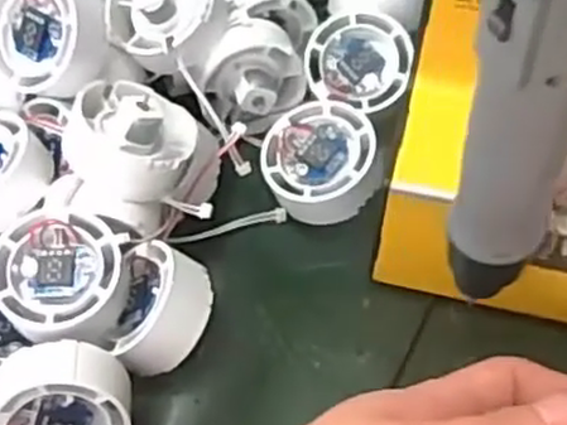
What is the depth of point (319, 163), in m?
0.403
